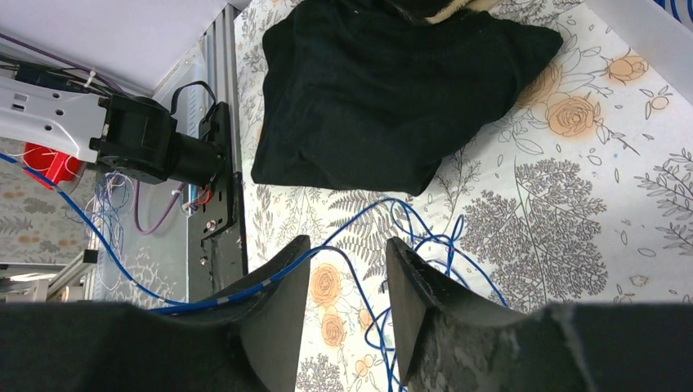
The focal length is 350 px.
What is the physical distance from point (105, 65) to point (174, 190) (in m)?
0.33

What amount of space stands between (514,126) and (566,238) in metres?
0.09

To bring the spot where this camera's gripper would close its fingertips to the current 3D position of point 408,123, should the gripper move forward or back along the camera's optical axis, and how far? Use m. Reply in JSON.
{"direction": "forward", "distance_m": 0.112}

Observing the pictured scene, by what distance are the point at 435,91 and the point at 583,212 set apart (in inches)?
5.21

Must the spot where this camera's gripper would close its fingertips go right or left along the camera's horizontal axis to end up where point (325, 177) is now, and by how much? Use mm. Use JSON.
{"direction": "left", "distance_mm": 23}

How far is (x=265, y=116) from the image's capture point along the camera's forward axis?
437 mm

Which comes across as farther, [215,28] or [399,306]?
[215,28]

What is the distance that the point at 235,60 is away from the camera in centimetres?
55.7

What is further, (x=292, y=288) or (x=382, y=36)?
(x=382, y=36)

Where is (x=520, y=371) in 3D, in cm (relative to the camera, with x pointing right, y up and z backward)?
(1.9, -1.9, -3.9)

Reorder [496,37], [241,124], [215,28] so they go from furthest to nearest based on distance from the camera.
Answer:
[215,28], [241,124], [496,37]

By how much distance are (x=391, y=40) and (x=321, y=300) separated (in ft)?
0.80

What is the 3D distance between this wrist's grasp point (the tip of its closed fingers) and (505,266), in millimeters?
139

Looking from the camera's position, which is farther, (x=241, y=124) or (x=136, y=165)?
(x=241, y=124)

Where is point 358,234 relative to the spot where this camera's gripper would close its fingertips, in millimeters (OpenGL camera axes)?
(8, -13, -172)

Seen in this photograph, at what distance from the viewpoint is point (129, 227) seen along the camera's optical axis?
66.9 centimetres

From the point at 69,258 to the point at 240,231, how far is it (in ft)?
6.28

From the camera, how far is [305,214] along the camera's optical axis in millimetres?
371

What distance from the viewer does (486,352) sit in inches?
1.83

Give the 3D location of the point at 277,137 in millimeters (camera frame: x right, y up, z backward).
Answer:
(-80, 69, -389)

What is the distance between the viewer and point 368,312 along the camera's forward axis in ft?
0.97

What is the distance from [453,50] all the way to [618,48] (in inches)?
4.19

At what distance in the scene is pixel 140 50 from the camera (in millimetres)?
655

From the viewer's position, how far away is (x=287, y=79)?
0.42 meters

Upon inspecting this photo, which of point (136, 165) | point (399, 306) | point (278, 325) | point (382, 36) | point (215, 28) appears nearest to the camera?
point (278, 325)

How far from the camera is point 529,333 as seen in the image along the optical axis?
0.04 metres

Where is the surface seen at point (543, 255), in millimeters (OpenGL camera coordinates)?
(123, -35, -223)
